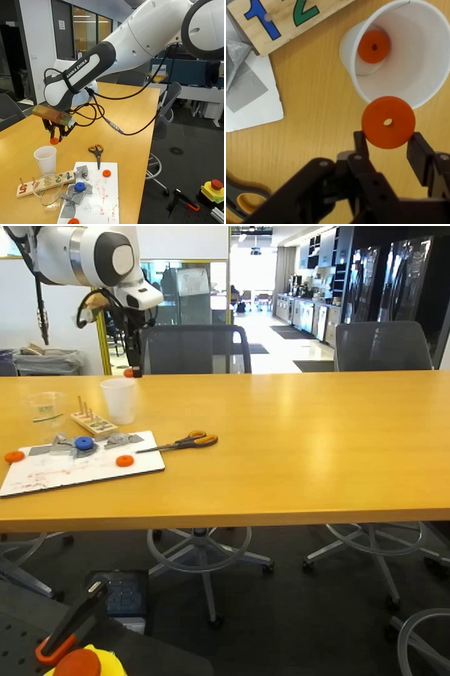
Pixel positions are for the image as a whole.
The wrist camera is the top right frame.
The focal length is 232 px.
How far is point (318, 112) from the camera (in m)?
0.29
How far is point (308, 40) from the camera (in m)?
0.26
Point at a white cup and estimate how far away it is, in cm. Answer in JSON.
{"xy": [420, 59], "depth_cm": 21.7}
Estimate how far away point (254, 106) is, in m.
0.27
